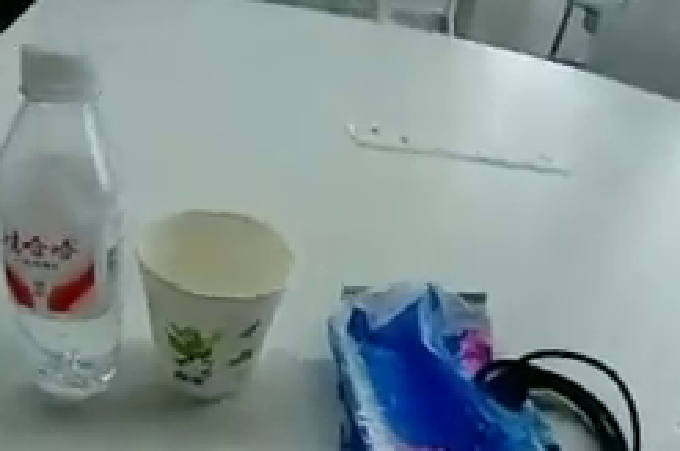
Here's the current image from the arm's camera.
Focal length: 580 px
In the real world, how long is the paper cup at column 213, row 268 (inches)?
About 3.7 inches.
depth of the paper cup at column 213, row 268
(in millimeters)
Close to 293 millimeters.
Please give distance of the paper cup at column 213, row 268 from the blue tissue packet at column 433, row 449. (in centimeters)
Straight line: 14.3 centimeters.
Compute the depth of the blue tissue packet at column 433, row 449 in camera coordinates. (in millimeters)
It's 261 millimeters away.
